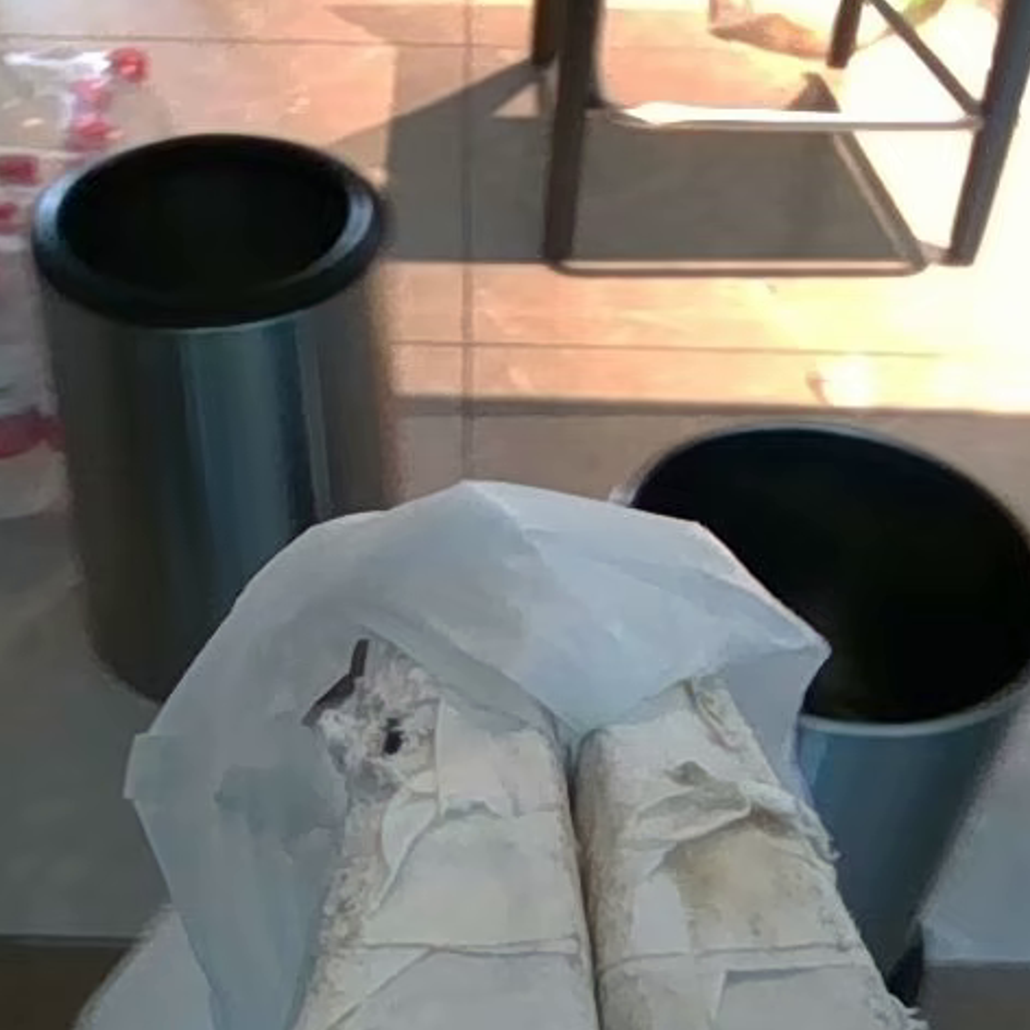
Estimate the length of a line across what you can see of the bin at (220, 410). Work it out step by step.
True span ≈ 20.2 cm
Edges: (61, 433), (390, 387)
Span in pixels = √((390 − 61)² + (433 − 387)²) = 332 px
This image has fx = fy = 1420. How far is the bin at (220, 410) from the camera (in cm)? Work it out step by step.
Depth = focal length × true span / span in pixels = 1420 × 20.2 / 332 = 86.4 cm
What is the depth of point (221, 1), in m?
1.823
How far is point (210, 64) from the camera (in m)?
1.693
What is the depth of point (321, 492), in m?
0.885
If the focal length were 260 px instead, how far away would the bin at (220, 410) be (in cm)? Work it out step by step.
Depth = focal length × true span / span in pixels = 260 × 20.2 / 332 = 15.8 cm
